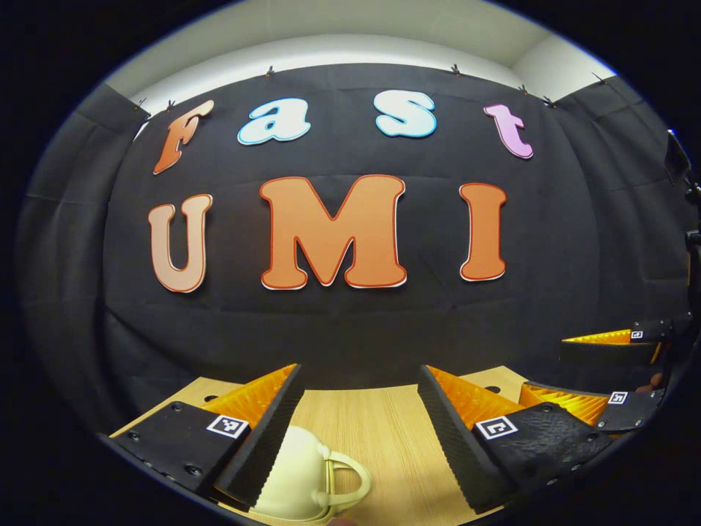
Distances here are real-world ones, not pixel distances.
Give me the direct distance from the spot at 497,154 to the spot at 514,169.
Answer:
84 mm or so.
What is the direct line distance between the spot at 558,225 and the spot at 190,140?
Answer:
Around 1369 mm, point to point.
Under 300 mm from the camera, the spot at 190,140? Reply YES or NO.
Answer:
NO
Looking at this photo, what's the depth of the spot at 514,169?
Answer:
593 mm or so.
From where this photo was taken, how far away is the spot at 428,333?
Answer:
Maybe 619 mm.
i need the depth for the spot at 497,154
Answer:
I'd say 594 mm.
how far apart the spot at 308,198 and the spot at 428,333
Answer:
Close to 536 mm.
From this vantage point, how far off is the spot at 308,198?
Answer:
About 569 mm.
